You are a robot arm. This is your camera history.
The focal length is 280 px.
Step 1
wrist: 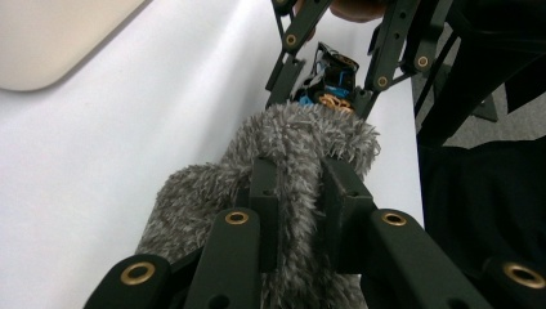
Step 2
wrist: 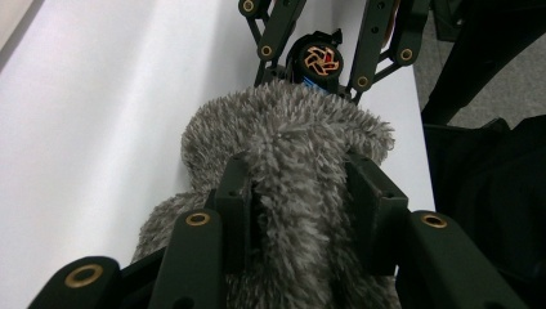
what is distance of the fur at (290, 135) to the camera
89 millimeters
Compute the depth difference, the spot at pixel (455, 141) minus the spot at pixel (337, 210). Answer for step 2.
254 millimeters
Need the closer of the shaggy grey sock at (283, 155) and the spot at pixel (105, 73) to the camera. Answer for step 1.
the shaggy grey sock at (283, 155)
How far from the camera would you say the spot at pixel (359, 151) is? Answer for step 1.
101 millimeters
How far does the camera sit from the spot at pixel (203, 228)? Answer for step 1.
103 millimeters
